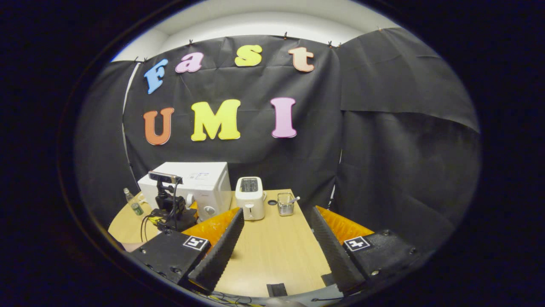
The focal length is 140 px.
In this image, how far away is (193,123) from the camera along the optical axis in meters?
0.812

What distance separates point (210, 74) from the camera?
0.728 metres

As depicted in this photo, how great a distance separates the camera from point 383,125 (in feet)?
1.796

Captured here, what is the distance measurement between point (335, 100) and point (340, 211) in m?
1.009

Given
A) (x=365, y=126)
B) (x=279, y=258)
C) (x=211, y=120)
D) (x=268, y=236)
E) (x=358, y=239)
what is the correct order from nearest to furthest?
(x=358, y=239) < (x=279, y=258) < (x=268, y=236) < (x=365, y=126) < (x=211, y=120)

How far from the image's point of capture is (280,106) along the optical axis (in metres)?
0.856

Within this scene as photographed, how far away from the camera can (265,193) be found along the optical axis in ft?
2.723

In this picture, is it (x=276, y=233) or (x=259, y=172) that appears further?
(x=259, y=172)

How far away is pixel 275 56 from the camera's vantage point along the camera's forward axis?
74.7cm

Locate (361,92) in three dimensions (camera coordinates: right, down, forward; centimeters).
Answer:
(55.5, -46.9, 64.5)

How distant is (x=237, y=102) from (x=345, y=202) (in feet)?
3.797

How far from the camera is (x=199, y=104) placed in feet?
2.581

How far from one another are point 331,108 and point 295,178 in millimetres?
652

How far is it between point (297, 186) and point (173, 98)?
123.0 cm

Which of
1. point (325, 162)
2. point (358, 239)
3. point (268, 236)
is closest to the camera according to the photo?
point (358, 239)

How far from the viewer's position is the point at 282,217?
2.007 ft

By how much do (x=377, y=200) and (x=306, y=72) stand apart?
1.083 metres

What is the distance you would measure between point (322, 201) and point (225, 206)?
0.892 m

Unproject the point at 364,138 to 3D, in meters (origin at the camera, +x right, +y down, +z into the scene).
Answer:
(0.569, -0.136, 0.717)

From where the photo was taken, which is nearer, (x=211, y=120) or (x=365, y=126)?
(x=365, y=126)

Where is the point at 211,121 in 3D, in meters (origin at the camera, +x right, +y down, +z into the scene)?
(-0.423, -0.280, 0.839)

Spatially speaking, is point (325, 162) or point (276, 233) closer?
point (276, 233)

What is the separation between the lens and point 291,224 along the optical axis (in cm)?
56.0
